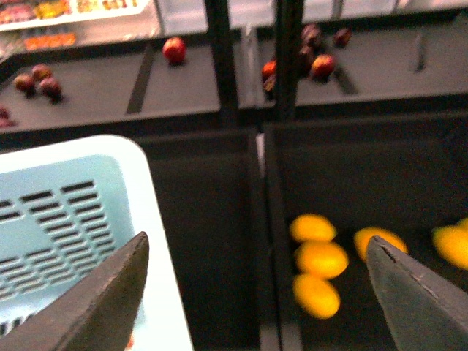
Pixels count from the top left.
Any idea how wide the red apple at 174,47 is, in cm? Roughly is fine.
10
